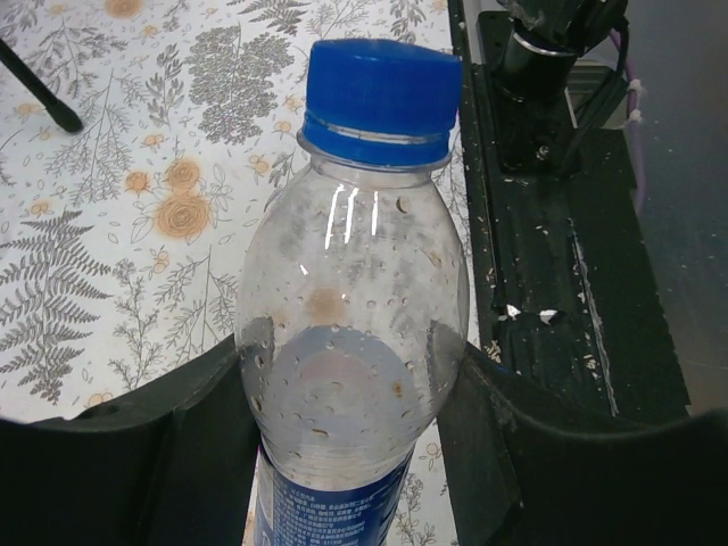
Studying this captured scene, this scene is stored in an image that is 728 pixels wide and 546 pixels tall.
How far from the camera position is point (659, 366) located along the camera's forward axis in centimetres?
31.6

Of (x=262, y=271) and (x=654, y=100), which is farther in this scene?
(x=654, y=100)

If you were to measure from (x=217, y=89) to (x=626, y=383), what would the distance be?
16.68 inches

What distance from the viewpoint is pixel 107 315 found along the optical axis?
1.084 feet

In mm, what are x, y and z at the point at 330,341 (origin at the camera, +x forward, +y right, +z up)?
(93, -5, -13)

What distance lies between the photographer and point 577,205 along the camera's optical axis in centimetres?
37.1

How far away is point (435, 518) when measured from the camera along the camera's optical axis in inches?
10.92

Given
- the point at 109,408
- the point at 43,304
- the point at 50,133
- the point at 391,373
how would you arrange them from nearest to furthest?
the point at 109,408 → the point at 391,373 → the point at 43,304 → the point at 50,133

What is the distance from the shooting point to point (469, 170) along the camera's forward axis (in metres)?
0.386

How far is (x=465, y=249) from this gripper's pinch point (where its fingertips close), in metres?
0.226

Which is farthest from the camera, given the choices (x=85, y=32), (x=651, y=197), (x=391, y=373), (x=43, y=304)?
(x=85, y=32)

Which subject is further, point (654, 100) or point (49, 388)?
point (654, 100)

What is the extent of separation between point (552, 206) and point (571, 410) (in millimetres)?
330

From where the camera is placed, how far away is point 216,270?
34.5 centimetres

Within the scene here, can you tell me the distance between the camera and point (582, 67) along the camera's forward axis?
435 millimetres

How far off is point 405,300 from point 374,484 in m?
0.052

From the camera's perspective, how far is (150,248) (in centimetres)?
35.3

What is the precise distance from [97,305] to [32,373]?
2.45 inches

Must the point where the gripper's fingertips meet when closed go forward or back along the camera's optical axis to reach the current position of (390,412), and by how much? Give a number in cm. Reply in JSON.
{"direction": "back", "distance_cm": 4.9}

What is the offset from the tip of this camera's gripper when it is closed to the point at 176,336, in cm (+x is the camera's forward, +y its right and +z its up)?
(17.5, -12.9, -2.5)

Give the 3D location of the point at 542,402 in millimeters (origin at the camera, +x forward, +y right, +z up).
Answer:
(82, 35, -23)

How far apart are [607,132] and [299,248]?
410 millimetres

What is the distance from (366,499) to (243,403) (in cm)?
4.1

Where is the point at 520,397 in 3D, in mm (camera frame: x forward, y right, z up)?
(85, 32, -23)

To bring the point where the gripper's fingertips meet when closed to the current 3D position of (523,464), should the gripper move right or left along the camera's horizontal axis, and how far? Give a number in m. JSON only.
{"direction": "right", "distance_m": 0.026}

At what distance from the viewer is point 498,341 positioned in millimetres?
331
